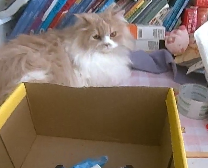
d(the crumpled blue wrapper @ 88,163, the spot at 54,138) = 11.9 cm
d(the spot at 36,157, the spot at 86,62) = 25.5 cm
d(the spot at 9,137, the counter @ 207,143) = 34.4 cm
d(the spot at 85,33, the spot at 42,44) = 10.8 cm
proximity winner the crumpled blue wrapper @ 88,163 vs the counter @ 207,143 = the crumpled blue wrapper
distance from camera to the spot at 85,33 = 50.8 cm
camera proximity the spot at 86,62 vs the spot at 36,157 = the spot at 36,157
